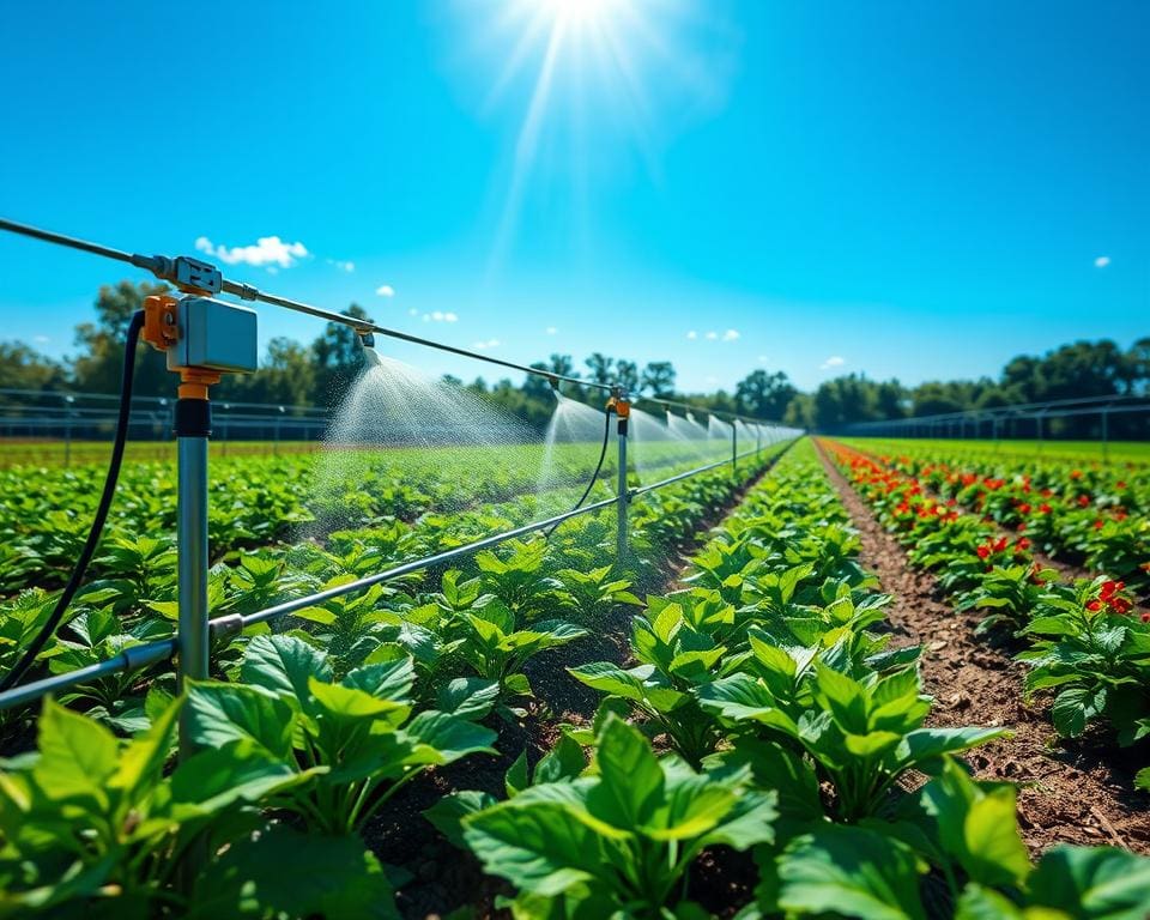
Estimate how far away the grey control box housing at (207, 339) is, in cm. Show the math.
Edge pixels: (167, 351), (257, 351)
Actual size ≈ 19.9 cm
Size in pixels = 257 − 167 = 90 px
Focal length ≈ 640 px
Distance = focal length × actual size / size in pixels = 640 × 19.9 / 90 = 141.5 cm
